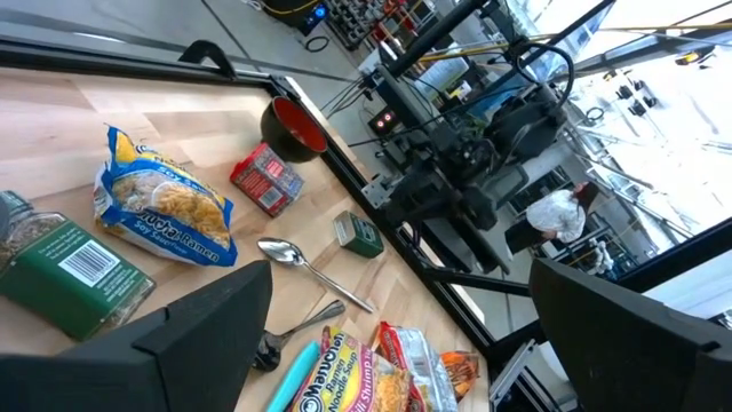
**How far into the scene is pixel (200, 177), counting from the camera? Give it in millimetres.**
437

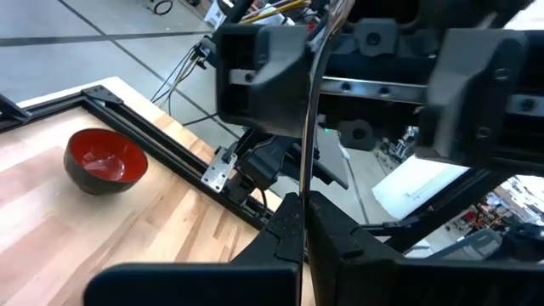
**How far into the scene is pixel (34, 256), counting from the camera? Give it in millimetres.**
324

